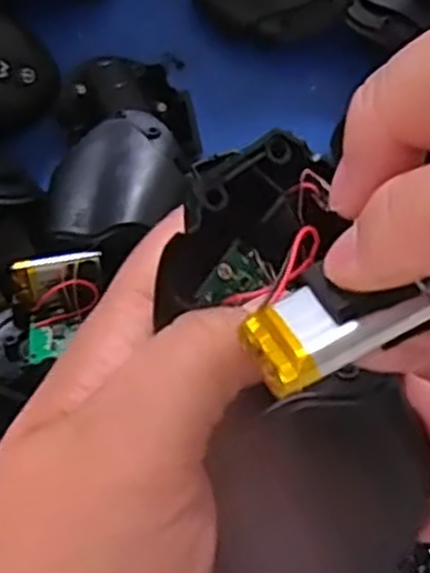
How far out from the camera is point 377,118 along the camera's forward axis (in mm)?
125

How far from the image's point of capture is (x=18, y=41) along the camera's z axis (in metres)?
0.305

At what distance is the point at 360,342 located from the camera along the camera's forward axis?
131 millimetres

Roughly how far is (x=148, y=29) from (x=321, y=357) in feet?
0.816

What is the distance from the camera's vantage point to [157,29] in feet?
1.117

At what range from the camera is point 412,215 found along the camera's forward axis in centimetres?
11.4

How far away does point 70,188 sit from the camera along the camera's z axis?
27.3cm

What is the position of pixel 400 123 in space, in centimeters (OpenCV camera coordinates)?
(2.9, -2.5, 12.3)

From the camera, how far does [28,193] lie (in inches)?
10.89

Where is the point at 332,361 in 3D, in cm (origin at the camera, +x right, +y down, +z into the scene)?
(2.0, 1.2, 13.1)

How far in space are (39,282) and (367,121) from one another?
16.9 centimetres

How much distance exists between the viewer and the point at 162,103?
0.314 meters

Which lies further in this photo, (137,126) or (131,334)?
(137,126)

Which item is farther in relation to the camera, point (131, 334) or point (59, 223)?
point (59, 223)

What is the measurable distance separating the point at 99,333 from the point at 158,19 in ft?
0.716

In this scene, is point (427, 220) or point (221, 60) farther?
point (221, 60)

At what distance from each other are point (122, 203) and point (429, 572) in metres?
0.163

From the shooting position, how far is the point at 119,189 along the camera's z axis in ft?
0.892

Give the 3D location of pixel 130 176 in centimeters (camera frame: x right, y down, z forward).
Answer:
(-3.0, -3.9, 27.5)

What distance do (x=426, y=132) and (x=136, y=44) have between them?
24.1cm

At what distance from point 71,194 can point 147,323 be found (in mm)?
119

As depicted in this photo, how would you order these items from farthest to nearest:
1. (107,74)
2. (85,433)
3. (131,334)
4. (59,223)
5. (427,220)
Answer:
(107,74) → (59,223) → (131,334) → (85,433) → (427,220)

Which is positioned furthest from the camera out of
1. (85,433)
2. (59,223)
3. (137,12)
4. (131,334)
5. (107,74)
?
(137,12)
